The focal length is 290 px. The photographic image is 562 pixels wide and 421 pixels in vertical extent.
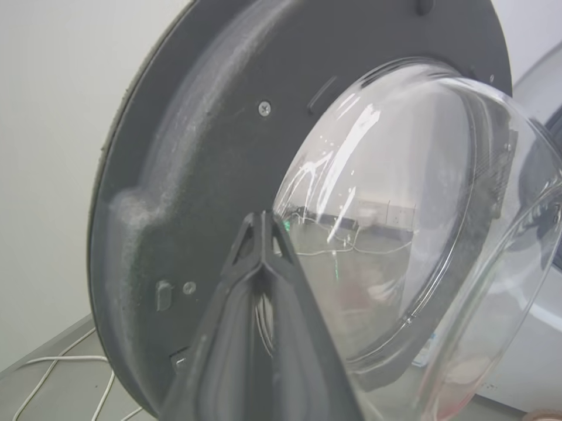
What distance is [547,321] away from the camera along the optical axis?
46.2cm

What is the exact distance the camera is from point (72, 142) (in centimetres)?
61.4

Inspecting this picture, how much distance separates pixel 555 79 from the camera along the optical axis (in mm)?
361

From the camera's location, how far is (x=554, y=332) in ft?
1.51

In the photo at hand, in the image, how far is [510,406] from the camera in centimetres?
55.2

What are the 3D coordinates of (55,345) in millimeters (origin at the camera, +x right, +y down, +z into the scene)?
(-652, 393, 795)

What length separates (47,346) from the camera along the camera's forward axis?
77.6cm

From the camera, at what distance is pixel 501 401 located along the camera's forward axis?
55.9cm

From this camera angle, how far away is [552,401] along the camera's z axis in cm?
50.4

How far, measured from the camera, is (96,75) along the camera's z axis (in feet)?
1.92
